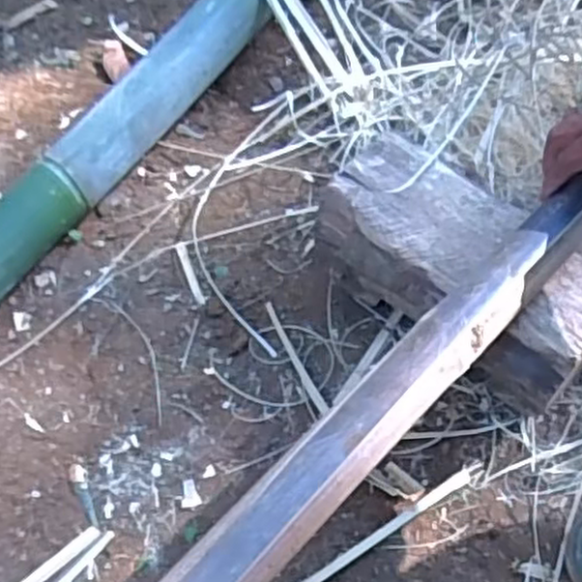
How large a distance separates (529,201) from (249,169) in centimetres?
31.0

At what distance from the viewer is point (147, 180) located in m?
0.850

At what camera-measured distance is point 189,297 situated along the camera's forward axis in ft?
2.575

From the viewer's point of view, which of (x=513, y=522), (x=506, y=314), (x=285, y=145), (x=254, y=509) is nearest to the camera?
(x=254, y=509)

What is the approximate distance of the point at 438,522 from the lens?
0.632m

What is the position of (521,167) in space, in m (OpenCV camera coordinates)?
(0.223, -0.119, 0.709)

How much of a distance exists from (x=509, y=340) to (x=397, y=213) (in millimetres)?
145

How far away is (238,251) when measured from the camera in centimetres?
80.2

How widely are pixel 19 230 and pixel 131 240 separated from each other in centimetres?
11.4

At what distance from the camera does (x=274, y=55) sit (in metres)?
0.931

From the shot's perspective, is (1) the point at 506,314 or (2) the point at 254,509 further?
(1) the point at 506,314

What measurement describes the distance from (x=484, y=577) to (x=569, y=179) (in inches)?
13.25

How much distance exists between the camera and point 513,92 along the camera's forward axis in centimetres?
73.6

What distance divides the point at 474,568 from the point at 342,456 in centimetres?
24.0

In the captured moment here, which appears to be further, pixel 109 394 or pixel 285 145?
pixel 285 145

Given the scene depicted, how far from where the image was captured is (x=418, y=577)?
0.607 metres

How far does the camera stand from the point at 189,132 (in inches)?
34.88

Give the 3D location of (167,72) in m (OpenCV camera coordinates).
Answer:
(-0.130, -0.232, 0.835)

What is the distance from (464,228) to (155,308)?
1.107 ft

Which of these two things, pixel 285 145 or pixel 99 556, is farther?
pixel 285 145

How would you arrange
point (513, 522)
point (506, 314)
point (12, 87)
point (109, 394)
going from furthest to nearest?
point (12, 87) → point (109, 394) → point (513, 522) → point (506, 314)

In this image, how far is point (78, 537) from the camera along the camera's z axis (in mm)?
686

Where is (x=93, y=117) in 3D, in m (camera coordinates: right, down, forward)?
(-0.201, -0.176, 0.801)
